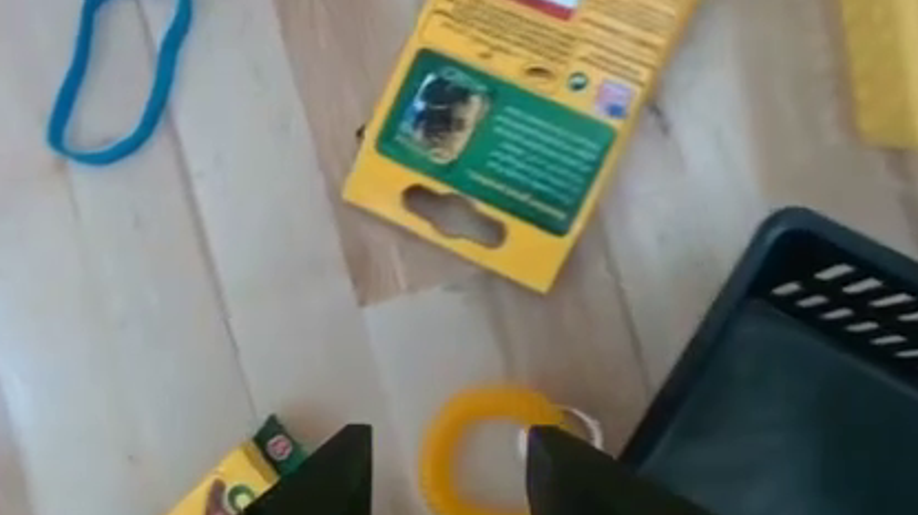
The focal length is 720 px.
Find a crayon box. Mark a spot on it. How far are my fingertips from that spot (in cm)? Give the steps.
Where the fingertips would meet: at (453, 454), depth ≈ 10.9 cm
Crayon box: at (527, 118), depth ≈ 20.4 cm
Forward = object depth - fingertip depth = 20.4 - 10.9 = 9.5 cm
Right of the fingertips ≈ 3.0 cm
Down from the fingertips ≈ -7.9 cm
Distance = √(forward² + right² + down²) = √(9.5² + 3.0² + (-7.9)²) = 12.7 cm
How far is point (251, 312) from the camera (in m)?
0.24
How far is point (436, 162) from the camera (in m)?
0.21
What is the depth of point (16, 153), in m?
0.25
